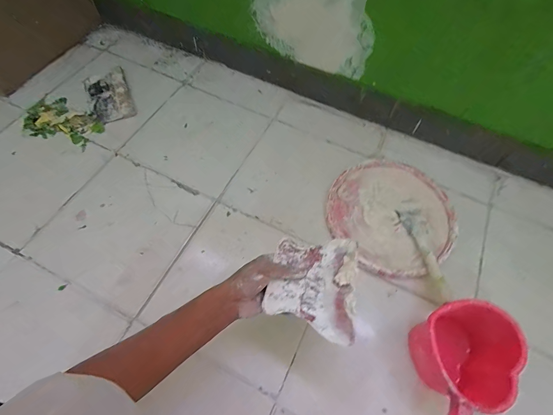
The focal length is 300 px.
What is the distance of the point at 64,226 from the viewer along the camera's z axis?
0.644 m

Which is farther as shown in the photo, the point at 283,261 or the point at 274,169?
the point at 274,169

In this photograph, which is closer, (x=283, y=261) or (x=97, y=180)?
(x=283, y=261)

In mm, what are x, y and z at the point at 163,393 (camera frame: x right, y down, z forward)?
(-188, 310, 498)

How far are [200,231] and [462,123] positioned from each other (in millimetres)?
683

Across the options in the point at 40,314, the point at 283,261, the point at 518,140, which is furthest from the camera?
the point at 518,140

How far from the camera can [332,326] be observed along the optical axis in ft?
1.353

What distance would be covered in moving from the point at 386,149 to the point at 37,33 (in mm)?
998

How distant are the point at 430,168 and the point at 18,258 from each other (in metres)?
0.970

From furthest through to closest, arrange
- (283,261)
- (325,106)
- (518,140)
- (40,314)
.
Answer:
1. (325,106)
2. (518,140)
3. (40,314)
4. (283,261)

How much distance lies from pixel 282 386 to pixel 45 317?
47.0cm

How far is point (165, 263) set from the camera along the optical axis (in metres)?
0.624

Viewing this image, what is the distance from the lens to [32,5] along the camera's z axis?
659mm

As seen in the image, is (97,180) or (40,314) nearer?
(40,314)

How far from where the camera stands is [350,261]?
1.550 feet

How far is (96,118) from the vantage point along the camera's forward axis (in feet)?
2.622

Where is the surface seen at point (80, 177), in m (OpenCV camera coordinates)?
(-0.468, -0.071, 0.710)

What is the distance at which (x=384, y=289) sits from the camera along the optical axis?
0.618 meters

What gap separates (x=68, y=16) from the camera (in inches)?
30.92

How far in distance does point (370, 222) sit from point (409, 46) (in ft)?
1.298

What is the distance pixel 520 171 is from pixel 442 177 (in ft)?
0.589

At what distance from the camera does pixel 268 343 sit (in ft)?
1.815

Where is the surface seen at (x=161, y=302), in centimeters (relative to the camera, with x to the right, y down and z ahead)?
(-22.8, 18.8, 58.8)
